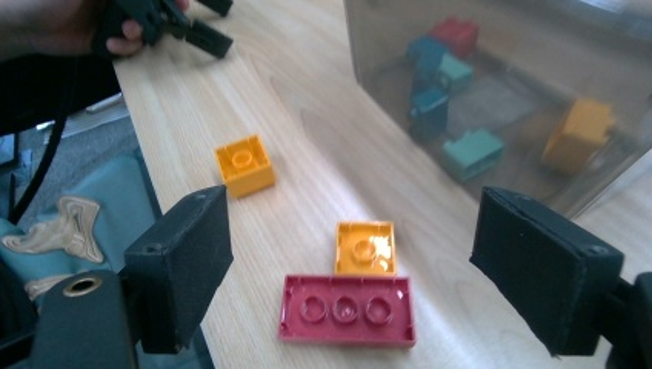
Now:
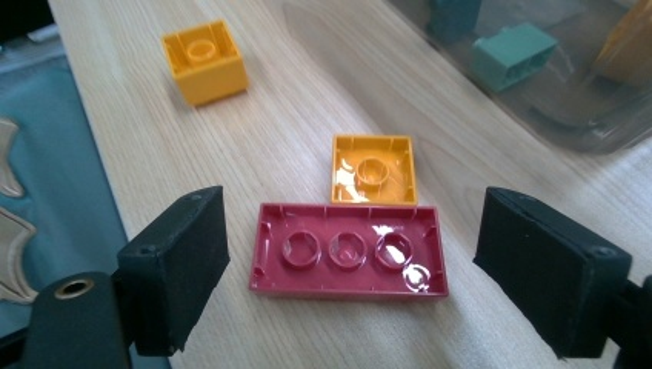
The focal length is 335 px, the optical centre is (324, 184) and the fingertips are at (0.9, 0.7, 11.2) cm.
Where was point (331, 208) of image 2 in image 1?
[334, 278]
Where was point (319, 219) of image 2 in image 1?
[326, 286]
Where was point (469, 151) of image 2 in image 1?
[441, 229]
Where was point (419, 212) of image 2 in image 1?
[396, 281]
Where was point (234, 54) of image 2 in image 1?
[265, 162]
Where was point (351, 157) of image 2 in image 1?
[350, 239]
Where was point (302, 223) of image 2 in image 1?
[314, 289]
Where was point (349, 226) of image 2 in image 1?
[348, 291]
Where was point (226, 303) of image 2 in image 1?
[261, 348]
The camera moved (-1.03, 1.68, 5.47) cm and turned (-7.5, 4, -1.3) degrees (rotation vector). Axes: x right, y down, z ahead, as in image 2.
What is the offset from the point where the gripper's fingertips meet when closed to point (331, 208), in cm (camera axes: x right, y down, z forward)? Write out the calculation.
Match in image 1: (334, 278)
Lens distortion: small
Without the rotation = (334, 278) rotated by (7.5, -4, 1.3) degrees = (309, 232)
Parallax in y = 232 - 208 = 24 px
Pixels from centre = 232 - 184 = 48 px
Depth = (focal length * move down - pixels from centre * move ahead) / parallax = (335 * 1.68 - 48 * 5.47) / 24 = (562.8 - 262.56) / 24 = 300.24 / 24 = 12.5 cm
Right of the camera = (x - centre x) * depth / focal length = (331 - 324) * 12.5 / 335 = 0.3 cm
Down from the camera = (y - centre y) * depth / focal length = (208 - 184) * 12.5 / 335 = 0.9 cm
From the fingertips = (right, down, depth) - fingertips = (0.3, 0.9, 12.5) - (0.9, 0.7, 11.2) = (-0.6, 0.2, 1.3) cm
Would the fingertips close on that exact spot? maybe
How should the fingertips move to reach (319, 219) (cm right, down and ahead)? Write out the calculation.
Match in image 1: (326, 286)
Lens distortion: small
Without the rotation = (326, 286) rotated by (7.5, -4, 1.3) degrees = (301, 240)
Parallax in y = 240 - 219 = 21 px
Pixels from centre = 240 - 184 = 56 px
Depth = (focal length * move down - pixels from centre * move ahead) / parallax = (335 * 1.68 - 56 * 5.47) / 21 = (562.8 - 306.32) / 21 = 256.48 / 21 = 12.2 cm
Right of the camera = (x - centre x) * depth / focal length = (319 - 324) * 12.2 / 335 = -0.2 cm
Down from the camera = (y - centre y) * depth / focal length = (219 - 184) * 12.2 / 335 = 1.3 cm
From the fingertips = (right, down, depth) - fingertips = (-0.2, 1.3, 12.2) - (0.9, 0.7, 11.2) = (-1.1, 0.6, 1.0) cm
Would the fingertips close on that exact spot? maybe
